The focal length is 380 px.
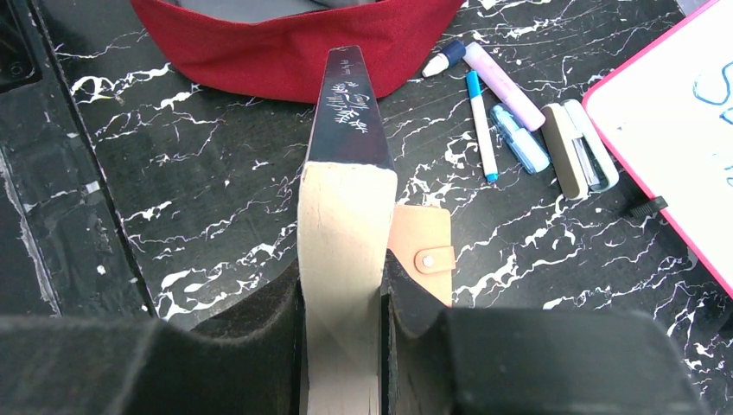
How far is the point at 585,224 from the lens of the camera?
1.321 feet

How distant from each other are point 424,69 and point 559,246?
235 mm

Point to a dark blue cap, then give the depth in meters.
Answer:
[453,52], 0.396 meters

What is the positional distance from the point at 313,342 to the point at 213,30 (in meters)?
0.26

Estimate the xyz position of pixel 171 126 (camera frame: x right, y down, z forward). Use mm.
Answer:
(-187, -81, 355)

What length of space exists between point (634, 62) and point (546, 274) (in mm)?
232

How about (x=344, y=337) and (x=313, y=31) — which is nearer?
(x=344, y=337)

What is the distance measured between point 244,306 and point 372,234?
1.35 inches

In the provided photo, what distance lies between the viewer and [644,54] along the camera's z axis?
1.212ft

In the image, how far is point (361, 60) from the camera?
0.20 m

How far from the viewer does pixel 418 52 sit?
366 mm

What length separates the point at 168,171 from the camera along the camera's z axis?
13.66 inches

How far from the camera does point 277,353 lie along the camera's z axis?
7.3 cm

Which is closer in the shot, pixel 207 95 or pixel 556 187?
pixel 207 95

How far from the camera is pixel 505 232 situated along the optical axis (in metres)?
0.39

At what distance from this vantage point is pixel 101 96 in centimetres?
35.0

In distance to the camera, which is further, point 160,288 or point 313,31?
point 160,288

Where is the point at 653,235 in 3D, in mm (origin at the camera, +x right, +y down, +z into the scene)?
(320, 27, 413)
